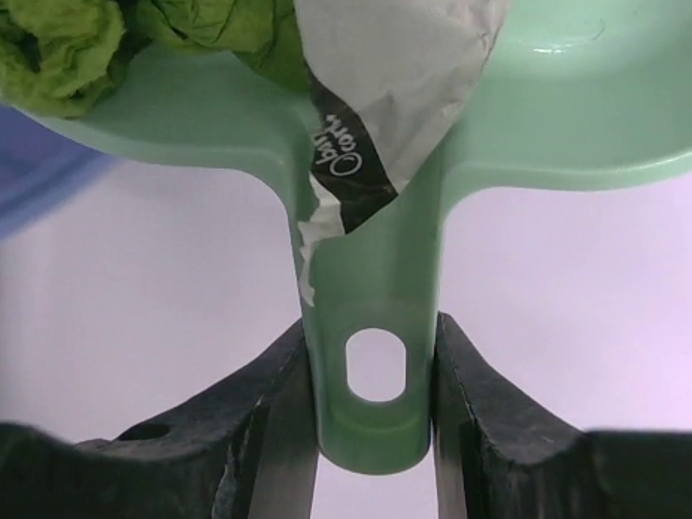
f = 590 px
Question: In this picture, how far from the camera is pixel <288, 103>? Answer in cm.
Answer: 9.9 cm

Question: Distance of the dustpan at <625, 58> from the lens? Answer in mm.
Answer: 98 mm

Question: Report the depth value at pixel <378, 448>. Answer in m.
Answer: 0.125 m

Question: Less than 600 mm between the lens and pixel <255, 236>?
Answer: yes

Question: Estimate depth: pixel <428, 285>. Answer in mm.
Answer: 106 mm

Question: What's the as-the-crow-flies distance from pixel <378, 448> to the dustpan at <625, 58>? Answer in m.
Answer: 0.090 m

